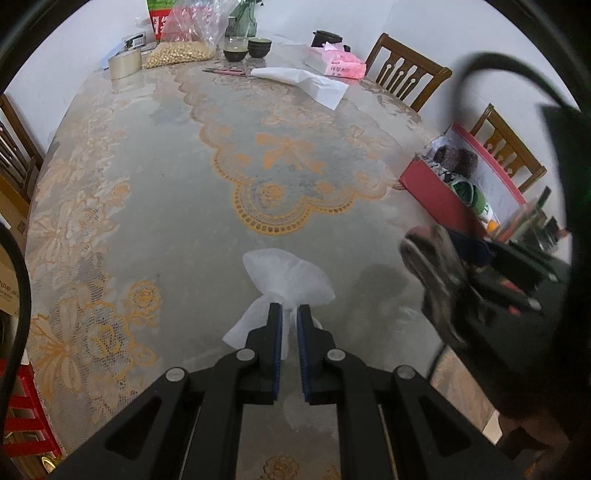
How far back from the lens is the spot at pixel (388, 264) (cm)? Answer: 19.8 cm.
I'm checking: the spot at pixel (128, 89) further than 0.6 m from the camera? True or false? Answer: False.
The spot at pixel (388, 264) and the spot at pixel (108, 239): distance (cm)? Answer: 25.7 cm.
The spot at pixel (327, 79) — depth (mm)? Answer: 299 mm.
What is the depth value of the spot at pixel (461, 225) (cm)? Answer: 21.3 cm.
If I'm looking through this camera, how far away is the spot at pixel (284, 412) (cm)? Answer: 12.6 cm.
